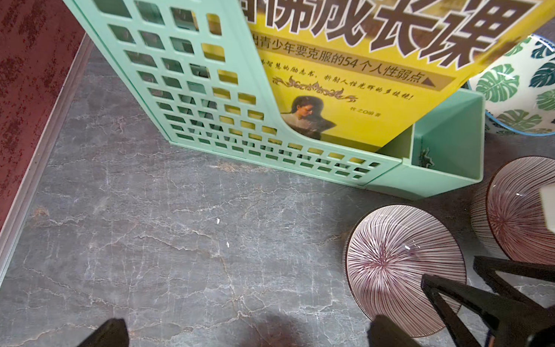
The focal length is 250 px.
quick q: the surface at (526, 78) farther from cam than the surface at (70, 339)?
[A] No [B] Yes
[B]

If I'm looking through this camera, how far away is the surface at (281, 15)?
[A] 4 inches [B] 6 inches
[B]

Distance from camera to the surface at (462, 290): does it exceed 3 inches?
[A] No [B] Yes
[B]

